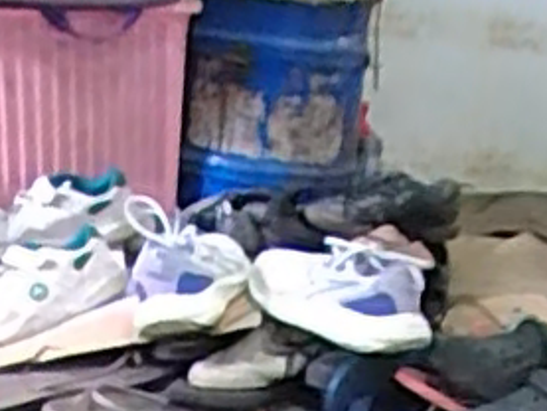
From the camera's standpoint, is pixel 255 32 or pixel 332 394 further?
pixel 255 32

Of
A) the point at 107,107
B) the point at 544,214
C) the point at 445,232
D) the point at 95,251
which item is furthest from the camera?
the point at 544,214

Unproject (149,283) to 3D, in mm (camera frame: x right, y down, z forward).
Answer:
(-137, 86, 1268)

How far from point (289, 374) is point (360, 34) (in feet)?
2.141

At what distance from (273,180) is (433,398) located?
645 mm

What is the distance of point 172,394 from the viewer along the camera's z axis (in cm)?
128.0

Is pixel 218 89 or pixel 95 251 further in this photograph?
pixel 218 89

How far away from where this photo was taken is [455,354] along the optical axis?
4.089 ft

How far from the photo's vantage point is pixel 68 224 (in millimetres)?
1604

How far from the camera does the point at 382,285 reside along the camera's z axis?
1202 millimetres

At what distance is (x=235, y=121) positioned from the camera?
1812 mm

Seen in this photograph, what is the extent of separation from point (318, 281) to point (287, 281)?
0.218 ft

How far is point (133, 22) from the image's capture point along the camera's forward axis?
5.762 feet

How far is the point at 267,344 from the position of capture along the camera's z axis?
1.307m

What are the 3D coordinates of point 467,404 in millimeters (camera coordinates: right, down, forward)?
(213, 219, 1235)

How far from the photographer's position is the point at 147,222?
4.769 feet

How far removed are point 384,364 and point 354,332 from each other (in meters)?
0.047

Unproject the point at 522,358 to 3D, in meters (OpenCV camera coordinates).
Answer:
(0.281, 0.173, 1.260)

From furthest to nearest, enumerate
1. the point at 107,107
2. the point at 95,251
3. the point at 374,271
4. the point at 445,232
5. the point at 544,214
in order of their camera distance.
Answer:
1. the point at 544,214
2. the point at 107,107
3. the point at 445,232
4. the point at 95,251
5. the point at 374,271

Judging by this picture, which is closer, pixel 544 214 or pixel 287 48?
pixel 287 48

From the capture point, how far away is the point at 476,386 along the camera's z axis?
4.070ft

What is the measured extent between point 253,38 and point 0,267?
53.7 centimetres

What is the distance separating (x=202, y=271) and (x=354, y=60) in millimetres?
615
